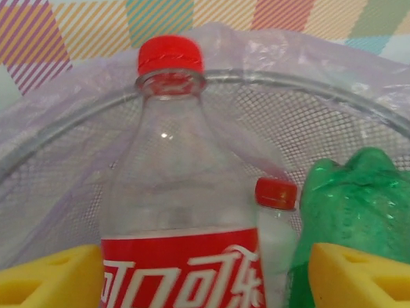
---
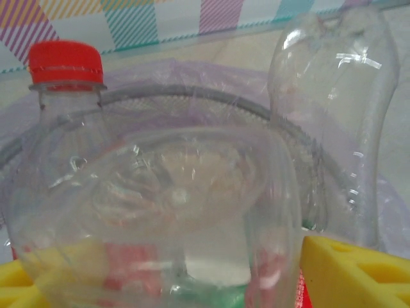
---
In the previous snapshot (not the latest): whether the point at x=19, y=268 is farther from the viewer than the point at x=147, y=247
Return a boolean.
False
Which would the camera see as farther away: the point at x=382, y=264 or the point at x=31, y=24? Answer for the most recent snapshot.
It would be the point at x=31, y=24.
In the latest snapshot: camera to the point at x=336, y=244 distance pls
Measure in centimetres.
It's roughly 8.1 centimeters from the lens.
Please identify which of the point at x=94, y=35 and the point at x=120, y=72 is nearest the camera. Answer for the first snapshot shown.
That would be the point at x=120, y=72.
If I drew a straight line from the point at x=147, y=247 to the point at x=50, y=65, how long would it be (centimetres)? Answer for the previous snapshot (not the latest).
Somewhere around 41.4 centimeters.
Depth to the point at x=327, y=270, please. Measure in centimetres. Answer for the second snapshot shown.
The depth is 7.5 centimeters.
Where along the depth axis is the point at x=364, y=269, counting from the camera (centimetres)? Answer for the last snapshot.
Its depth is about 6.9 centimeters.
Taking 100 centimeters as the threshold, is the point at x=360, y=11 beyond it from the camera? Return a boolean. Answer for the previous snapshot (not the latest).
False
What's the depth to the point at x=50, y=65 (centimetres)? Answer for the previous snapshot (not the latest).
Roughly 42.9 centimeters.
